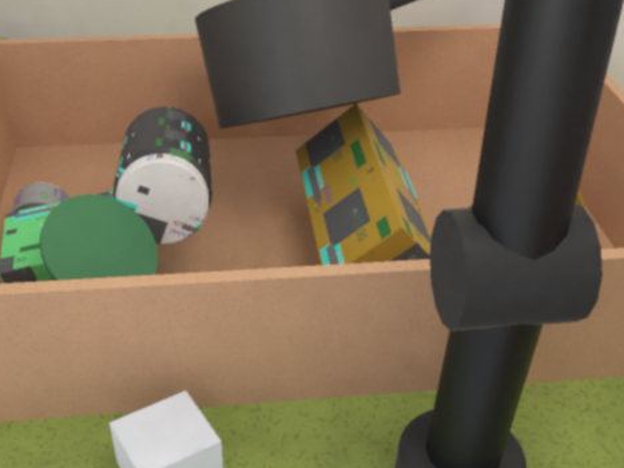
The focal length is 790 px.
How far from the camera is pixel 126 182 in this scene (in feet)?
1.927

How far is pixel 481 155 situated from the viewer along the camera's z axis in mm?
388

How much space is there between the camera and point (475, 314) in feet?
1.295

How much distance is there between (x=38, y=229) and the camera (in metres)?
0.600

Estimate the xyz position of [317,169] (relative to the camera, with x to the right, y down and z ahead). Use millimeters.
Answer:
(5, -58, 723)

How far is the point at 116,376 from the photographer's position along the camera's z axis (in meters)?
0.548

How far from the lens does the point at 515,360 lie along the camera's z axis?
43.0cm

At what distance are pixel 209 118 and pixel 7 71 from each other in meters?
0.211

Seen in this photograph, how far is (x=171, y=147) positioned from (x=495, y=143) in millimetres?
298

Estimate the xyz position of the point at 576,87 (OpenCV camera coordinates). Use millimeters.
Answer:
(112, -62, 347)

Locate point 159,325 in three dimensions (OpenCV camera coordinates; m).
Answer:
(-0.102, 0.061, 0.525)

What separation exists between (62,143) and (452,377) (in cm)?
57.3

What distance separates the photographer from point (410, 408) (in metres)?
0.586

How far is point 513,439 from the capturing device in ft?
1.712

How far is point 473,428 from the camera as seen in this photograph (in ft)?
1.518
